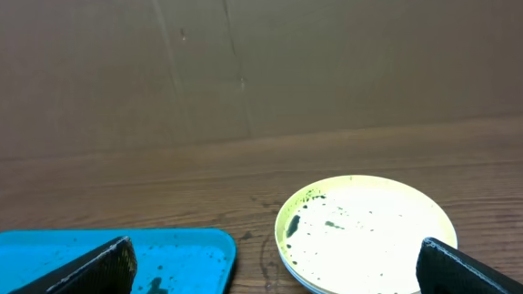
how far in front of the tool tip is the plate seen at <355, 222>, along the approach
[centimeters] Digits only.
20.4
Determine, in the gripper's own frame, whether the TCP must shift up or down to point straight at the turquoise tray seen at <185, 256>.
down
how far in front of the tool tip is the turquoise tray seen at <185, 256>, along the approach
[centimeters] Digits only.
19.3
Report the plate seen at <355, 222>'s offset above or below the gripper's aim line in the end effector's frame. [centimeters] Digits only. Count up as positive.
-15.4
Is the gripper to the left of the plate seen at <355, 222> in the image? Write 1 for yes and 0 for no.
1
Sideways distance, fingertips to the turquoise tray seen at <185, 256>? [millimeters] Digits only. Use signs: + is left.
+109
